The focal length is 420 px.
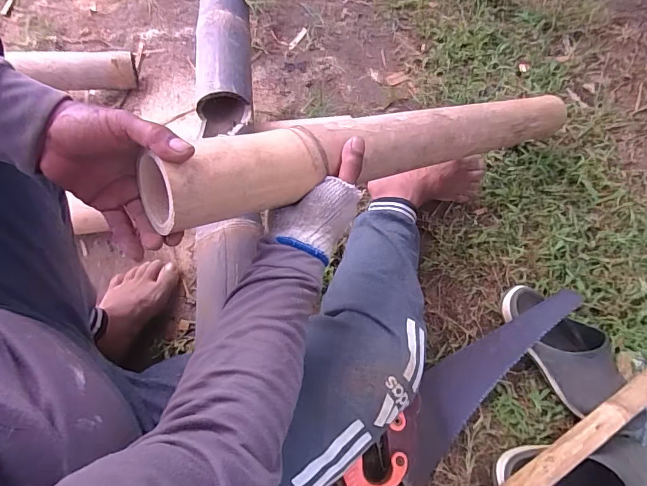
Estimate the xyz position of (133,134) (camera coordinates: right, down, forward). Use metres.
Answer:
(-0.147, -0.085, 0.334)

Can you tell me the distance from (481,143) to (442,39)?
1.781ft

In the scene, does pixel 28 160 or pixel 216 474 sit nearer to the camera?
pixel 216 474

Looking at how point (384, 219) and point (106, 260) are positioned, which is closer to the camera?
point (384, 219)

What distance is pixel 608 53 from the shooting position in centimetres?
102.9

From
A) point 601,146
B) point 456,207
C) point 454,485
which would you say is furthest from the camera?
point 601,146

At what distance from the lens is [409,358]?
0.449m

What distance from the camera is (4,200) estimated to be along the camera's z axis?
1.321 ft

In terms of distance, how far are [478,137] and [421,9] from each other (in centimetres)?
68.0

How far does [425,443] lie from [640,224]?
62.4 cm

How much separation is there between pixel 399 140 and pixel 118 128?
0.305 meters

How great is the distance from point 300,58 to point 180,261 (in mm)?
580

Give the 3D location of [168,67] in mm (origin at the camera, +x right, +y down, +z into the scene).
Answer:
(-358, -406, 990)

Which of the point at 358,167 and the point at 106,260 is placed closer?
the point at 358,167

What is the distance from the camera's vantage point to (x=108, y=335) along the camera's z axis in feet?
2.009

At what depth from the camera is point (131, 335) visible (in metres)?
0.634

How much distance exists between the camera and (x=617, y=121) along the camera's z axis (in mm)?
924

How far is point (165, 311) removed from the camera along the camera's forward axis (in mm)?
687

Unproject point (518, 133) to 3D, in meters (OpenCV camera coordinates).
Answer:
(0.330, -0.185, 0.704)

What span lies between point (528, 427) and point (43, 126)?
0.716 m

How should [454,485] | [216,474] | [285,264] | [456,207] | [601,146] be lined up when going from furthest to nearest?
[601,146], [456,207], [454,485], [285,264], [216,474]

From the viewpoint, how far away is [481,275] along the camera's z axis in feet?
2.432

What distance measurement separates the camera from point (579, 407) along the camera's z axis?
645 mm
